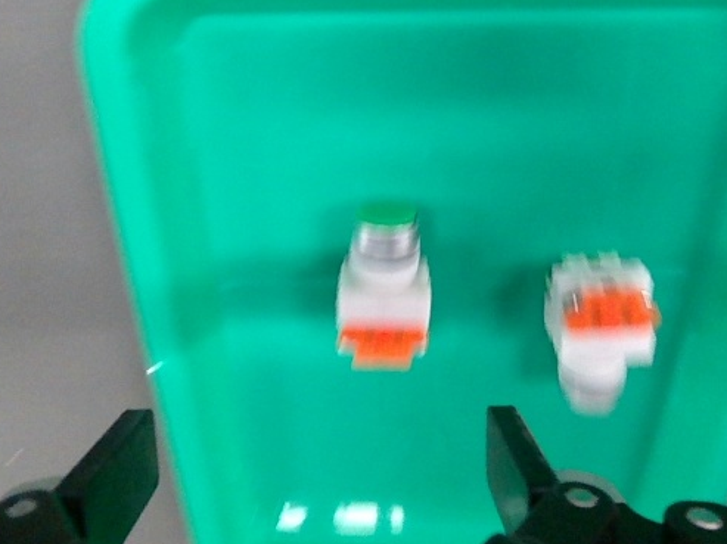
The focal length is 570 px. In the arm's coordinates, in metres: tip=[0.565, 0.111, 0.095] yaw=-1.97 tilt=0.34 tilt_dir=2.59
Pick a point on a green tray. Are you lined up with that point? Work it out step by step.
Green tray: pixel (567, 92)
Going straight down, the gripper lands at: (342, 314)
Gap right in the image ≈ 0.086 m
Gap up in the image ≈ 0.082 m
Image right, in the arm's axes = (cos(yaw), sin(yaw)) = (cos(-1.97), sin(-1.97)) = (-0.389, -0.921)
Image up, in the arm's axes = (-sin(yaw), cos(yaw)) = (0.921, -0.389)
Move = gap right · image right + gap up · image up = 0.086 · (-0.389, -0.921) + 0.082 · (0.921, -0.389) = (0.042, -0.111) m
Target = tip + move = (0.565, 0.111) + (0.042, -0.111) = (0.607, 0.000) m
Length of the move = √(0.042² + (-0.111)²) = 0.119 m
Lined up (within 0.02 m)? 0.119 ≥ 0.02, so no
